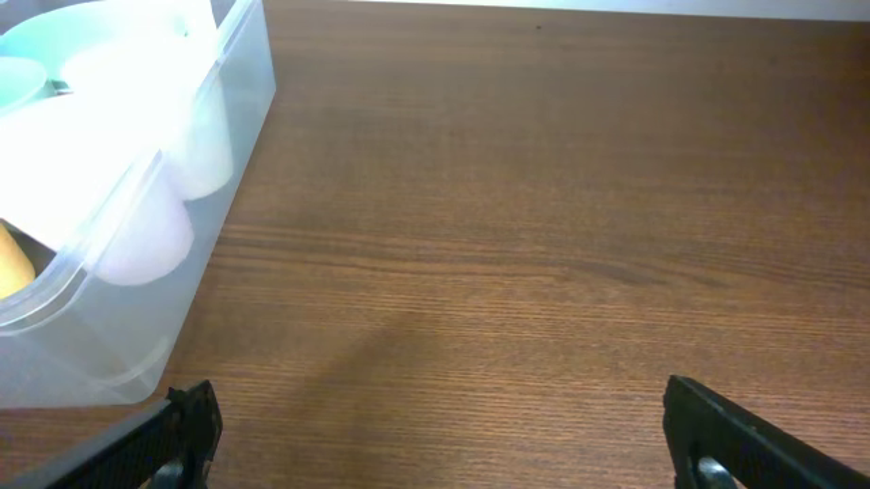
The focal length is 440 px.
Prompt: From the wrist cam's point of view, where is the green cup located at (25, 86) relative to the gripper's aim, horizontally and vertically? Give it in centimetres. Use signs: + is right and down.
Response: [-23.0, -4.9]

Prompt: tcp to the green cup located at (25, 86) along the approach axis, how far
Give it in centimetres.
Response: 18.7

